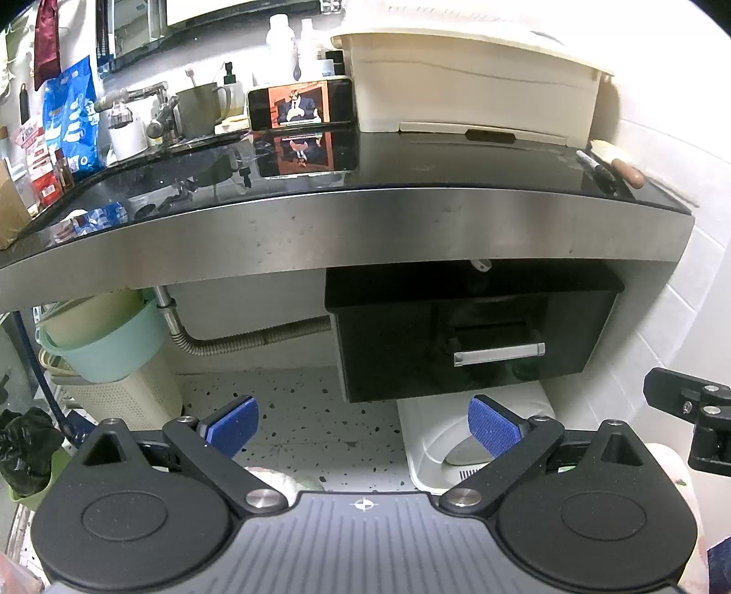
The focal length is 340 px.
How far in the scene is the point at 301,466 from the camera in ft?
2.793

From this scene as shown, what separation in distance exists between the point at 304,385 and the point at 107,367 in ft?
2.066

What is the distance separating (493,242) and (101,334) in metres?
0.701

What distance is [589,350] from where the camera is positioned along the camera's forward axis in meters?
0.511

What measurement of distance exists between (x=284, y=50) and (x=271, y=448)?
0.994 metres

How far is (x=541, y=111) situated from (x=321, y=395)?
94.8 cm

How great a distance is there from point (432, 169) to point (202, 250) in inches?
8.64

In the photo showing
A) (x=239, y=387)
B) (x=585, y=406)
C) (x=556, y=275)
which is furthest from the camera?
(x=239, y=387)

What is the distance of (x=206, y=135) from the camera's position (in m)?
0.572

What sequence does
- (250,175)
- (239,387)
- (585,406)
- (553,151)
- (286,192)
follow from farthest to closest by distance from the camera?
(239,387) → (585,406) → (553,151) → (250,175) → (286,192)

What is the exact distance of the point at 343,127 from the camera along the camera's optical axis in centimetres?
45.4

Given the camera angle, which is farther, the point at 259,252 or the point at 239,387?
the point at 239,387

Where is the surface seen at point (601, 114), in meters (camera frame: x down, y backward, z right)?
(-0.355, -0.405, 0.415)

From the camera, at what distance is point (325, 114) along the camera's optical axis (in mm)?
458

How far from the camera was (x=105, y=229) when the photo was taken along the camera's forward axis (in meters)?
0.247

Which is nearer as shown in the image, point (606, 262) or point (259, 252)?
point (259, 252)

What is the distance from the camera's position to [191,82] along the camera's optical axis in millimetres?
505

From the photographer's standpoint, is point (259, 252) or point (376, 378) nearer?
point (259, 252)

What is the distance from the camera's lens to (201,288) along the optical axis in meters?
0.902

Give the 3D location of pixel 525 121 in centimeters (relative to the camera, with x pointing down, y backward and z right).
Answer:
(-29.1, -40.3, 23.7)

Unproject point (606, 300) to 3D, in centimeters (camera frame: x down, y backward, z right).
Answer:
(-2.7, -44.3, 38.4)

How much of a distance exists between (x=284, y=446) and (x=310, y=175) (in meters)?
0.815

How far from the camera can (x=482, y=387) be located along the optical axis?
0.529m
